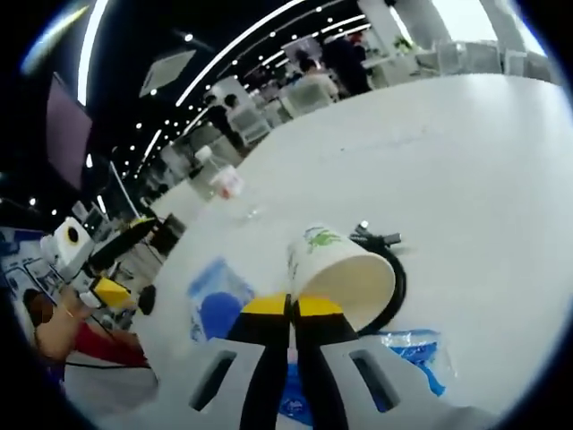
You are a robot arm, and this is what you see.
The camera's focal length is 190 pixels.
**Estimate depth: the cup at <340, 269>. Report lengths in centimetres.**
Estimated at 9.7 centimetres.

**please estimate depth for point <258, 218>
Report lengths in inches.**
I'd estimate 15.1 inches.

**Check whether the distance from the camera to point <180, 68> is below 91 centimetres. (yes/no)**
no

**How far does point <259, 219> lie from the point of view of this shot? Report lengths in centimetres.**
Close to 37.8 centimetres.

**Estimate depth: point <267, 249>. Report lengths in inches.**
Around 11.7 inches.

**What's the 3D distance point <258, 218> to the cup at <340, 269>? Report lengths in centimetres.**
Just about 30.3 centimetres.

